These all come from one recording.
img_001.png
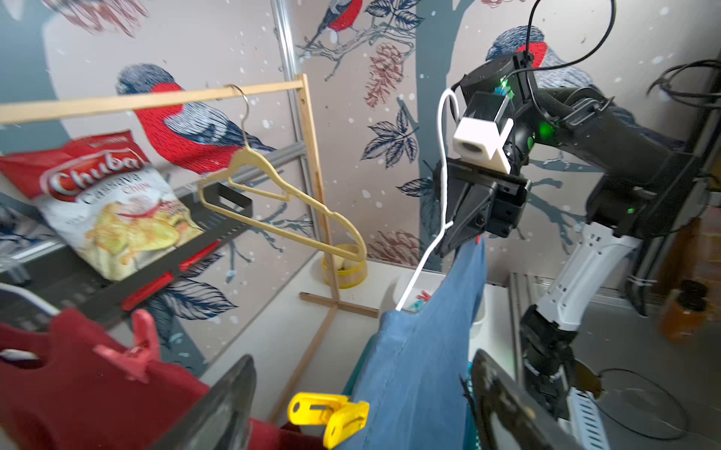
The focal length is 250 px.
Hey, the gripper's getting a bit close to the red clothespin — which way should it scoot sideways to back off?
right
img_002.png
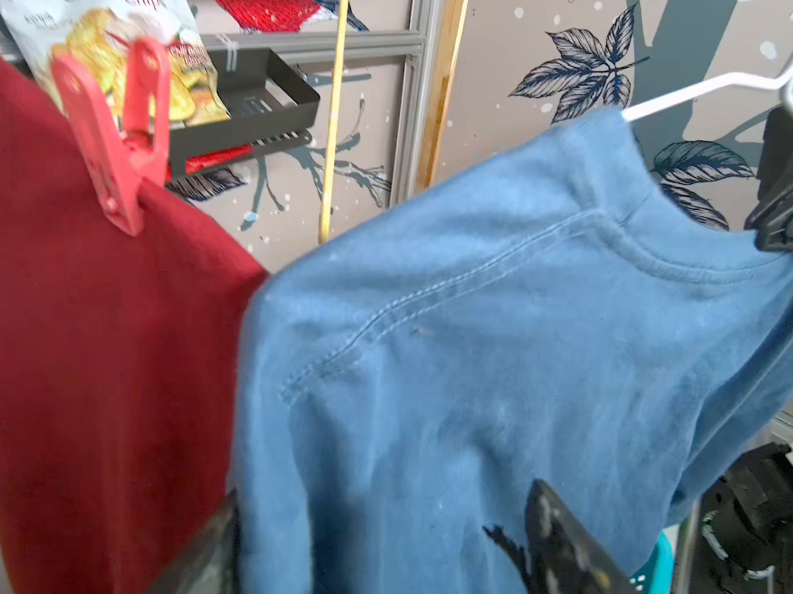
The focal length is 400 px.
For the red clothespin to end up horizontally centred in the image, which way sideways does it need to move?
right
